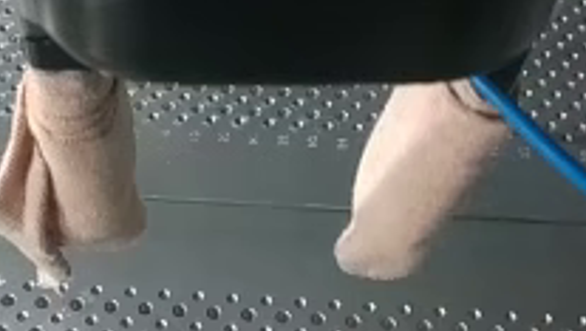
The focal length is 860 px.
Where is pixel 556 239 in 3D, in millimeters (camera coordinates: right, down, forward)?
(161, 45, 551)

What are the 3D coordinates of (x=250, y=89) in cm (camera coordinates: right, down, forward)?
(-3.0, -5.4, 60.8)

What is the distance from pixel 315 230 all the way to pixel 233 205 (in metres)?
0.054

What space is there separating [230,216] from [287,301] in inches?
2.68

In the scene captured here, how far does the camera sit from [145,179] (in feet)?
1.803

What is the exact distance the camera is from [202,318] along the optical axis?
1.610 ft

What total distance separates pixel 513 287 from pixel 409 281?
0.061 m

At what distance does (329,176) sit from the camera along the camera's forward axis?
22.22 inches

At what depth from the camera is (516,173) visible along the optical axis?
58.1cm

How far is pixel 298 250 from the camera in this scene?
526 mm

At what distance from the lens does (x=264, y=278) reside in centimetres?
51.1

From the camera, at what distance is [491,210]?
56.0 cm

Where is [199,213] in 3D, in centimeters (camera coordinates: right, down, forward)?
(-5.8, 3.0, 53.6)

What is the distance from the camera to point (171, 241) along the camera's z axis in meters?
0.521

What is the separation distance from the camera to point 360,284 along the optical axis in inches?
20.32
